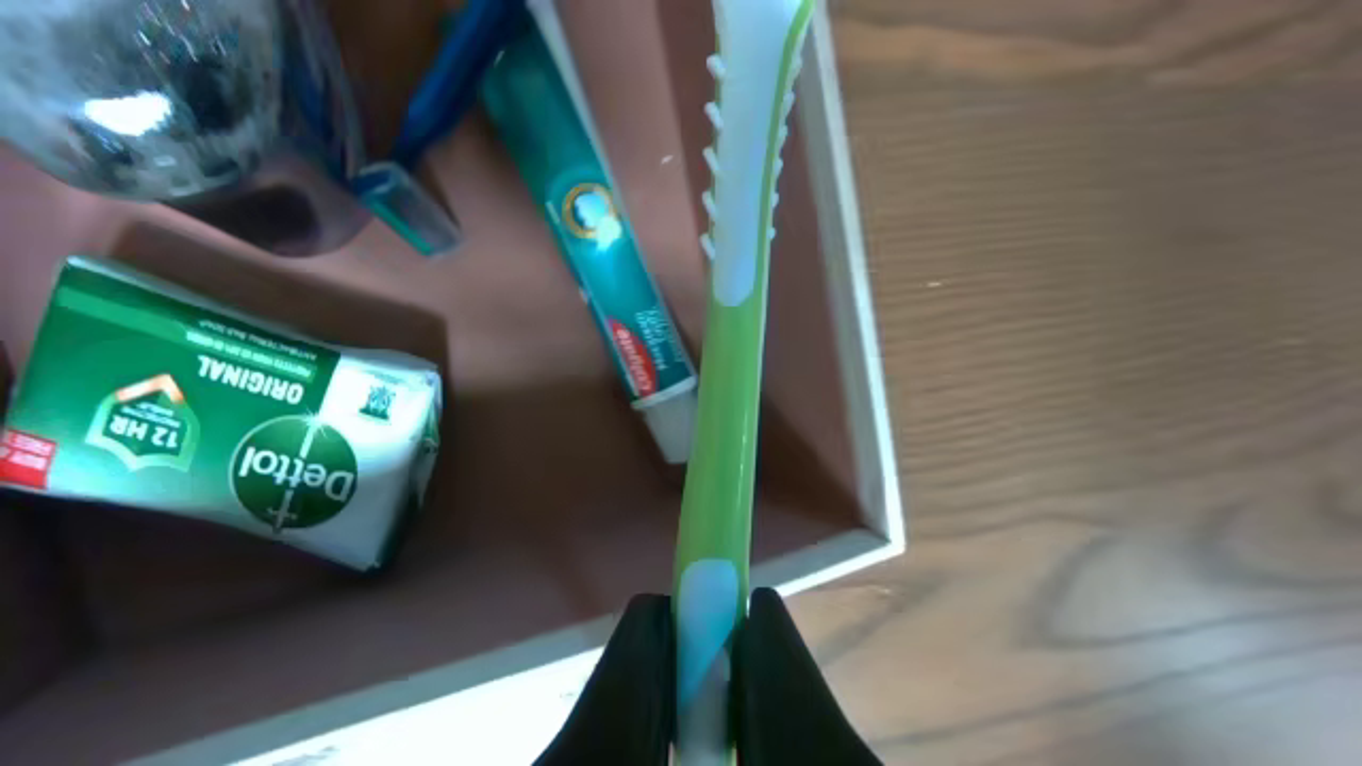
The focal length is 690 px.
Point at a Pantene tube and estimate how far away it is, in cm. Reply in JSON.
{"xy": [533, 109], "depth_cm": 18.6}
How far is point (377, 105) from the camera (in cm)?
19.2
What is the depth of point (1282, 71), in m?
0.293
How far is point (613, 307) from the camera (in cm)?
19.7
